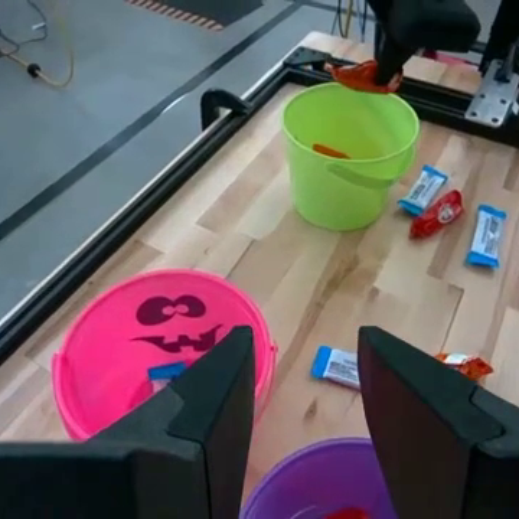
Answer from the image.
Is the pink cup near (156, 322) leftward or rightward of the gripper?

Left.

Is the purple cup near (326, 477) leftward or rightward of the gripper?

Right.

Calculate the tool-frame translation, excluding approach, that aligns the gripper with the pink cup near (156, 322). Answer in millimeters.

104 mm left, then 127 mm down.

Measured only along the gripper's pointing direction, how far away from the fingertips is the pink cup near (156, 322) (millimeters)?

Approximately 260 mm.

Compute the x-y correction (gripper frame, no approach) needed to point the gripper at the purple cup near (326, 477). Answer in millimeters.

29 mm right, then 179 mm down.

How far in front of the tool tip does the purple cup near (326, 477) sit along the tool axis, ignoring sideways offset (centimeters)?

Approximately 14.0 cm.

